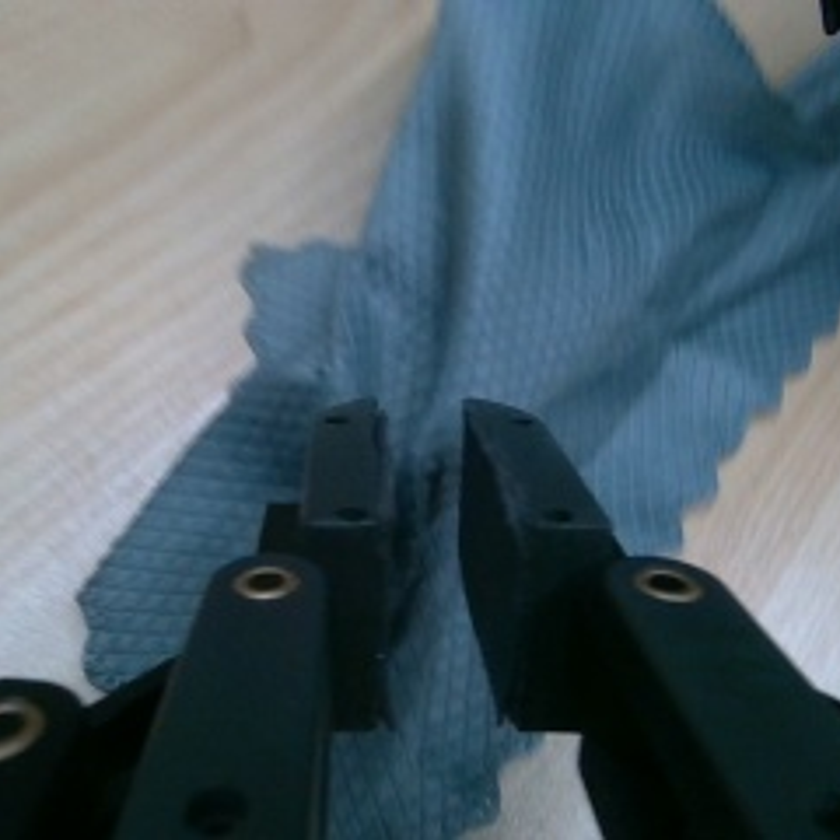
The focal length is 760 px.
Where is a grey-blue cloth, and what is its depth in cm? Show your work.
Position in the image: (638, 215)
Endpoints: (332, 246), (688, 506)
Apparent span = sqrt((688 - 332)^2 + (506 - 246)^2) = 441 px
Actual span ≈ 8.2 cm
Depth = focal length * actual span / apparent span = 760 * 8.2 / 441 = 14.1 cm
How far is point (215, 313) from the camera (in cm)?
14.7
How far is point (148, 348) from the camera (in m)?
0.14
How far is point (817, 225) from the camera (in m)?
0.16
